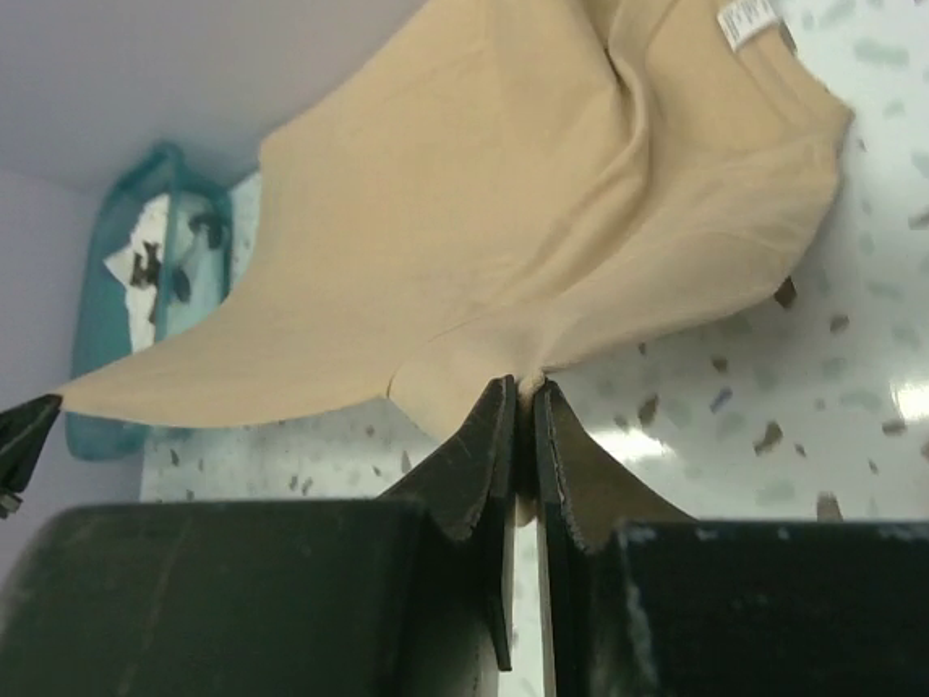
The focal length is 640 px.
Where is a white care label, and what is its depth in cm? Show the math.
Location: (748, 15)
Opposite edges: (724, 30), (769, 2)
Span in the image = sqrt((769 - 724)**2 + (30 - 2)**2) = 53 px
Real span ~ 3.1 cm
Distance from the camera = focal length * real span / span in the image = 640 * 3.1 / 53 = 37.4 cm
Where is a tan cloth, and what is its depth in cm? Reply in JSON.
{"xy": [556, 177], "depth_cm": 43.7}
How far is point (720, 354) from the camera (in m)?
0.37
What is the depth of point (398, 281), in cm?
52.6
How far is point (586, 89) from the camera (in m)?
0.43
